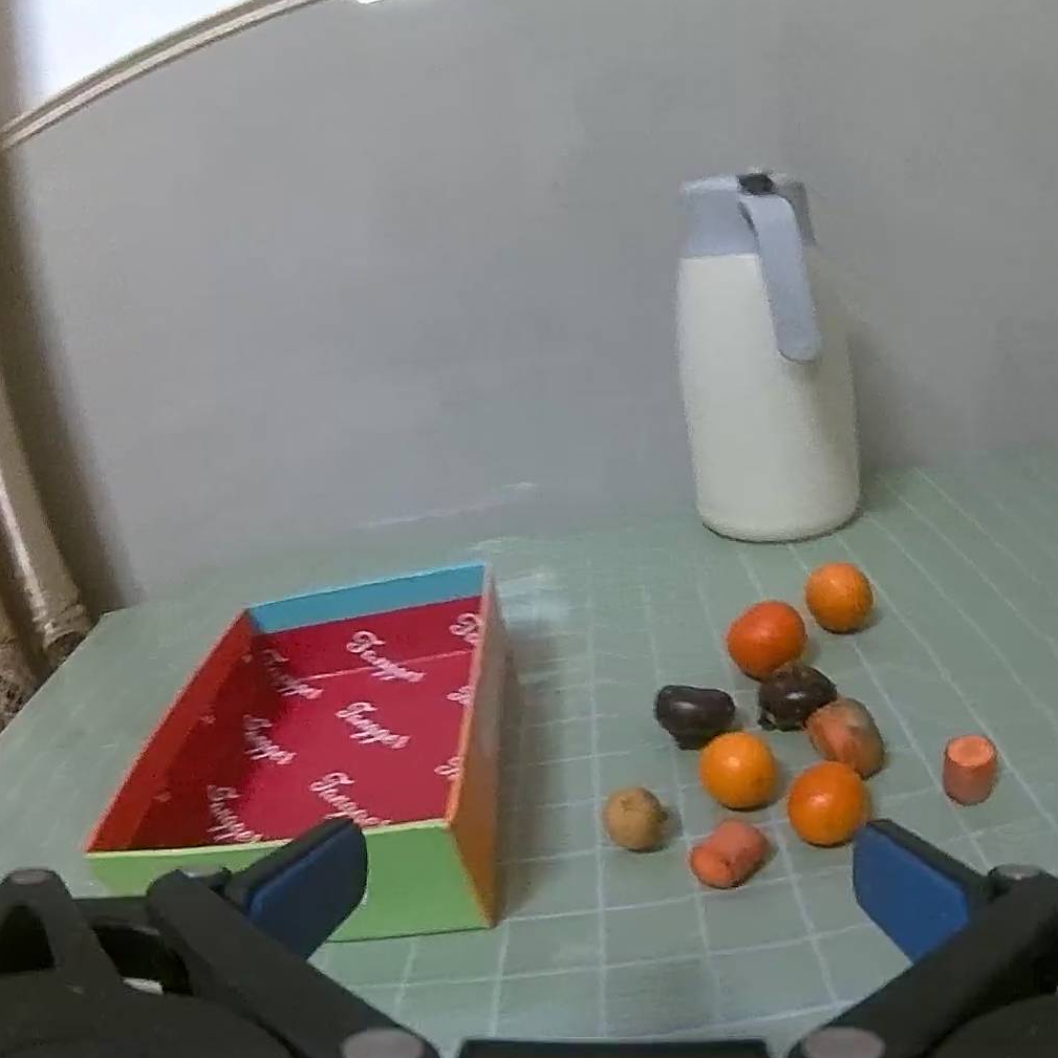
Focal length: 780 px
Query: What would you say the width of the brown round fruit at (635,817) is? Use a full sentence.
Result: Measured across, the brown round fruit at (635,817) comes to 25 mm.
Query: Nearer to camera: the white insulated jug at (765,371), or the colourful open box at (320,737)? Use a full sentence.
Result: Checking the white insulated jug at (765,371) against the colourful open box at (320,737), the one with less depth is the colourful open box.
